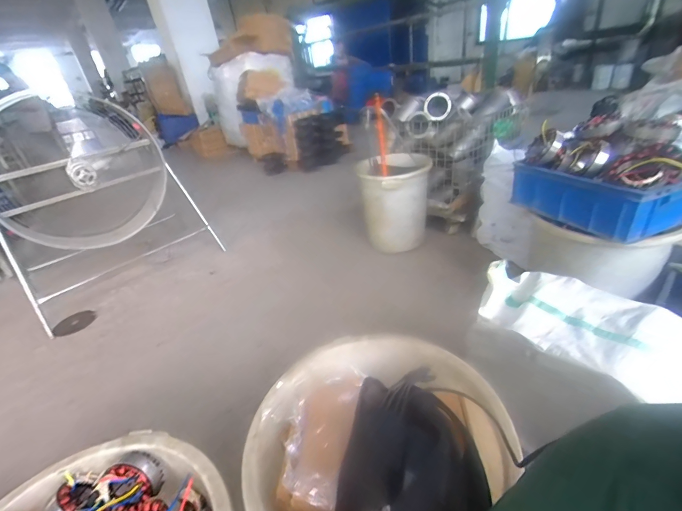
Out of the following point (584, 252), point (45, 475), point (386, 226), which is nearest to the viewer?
point (45, 475)

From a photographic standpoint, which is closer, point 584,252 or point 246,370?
point 584,252

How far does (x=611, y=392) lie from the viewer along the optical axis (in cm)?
57.0

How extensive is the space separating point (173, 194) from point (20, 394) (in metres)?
1.413

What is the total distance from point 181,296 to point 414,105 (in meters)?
1.556

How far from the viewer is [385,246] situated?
1740 mm

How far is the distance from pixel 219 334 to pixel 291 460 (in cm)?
117.9

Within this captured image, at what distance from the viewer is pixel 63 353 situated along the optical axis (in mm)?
1474

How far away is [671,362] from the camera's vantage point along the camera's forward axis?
0.559m

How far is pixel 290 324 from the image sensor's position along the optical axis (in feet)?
5.224

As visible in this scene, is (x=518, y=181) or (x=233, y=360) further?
(x=233, y=360)

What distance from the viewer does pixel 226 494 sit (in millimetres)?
468

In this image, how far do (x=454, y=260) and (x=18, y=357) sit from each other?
7.388 feet

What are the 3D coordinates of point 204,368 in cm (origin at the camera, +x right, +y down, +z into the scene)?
(-56.6, 46.8, 138.0)

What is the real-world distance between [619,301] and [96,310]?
7.020 feet

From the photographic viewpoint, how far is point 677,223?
842mm

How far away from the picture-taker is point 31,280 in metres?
1.975

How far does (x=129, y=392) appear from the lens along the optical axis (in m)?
1.436

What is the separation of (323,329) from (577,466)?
4.655 ft

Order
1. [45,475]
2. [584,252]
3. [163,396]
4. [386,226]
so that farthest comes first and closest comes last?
[386,226] > [163,396] > [584,252] > [45,475]

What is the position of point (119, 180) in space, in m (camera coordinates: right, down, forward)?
(-1.219, -0.412, 1.832)

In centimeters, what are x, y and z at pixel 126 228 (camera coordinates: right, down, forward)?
(-127.5, -16.3, 197.8)
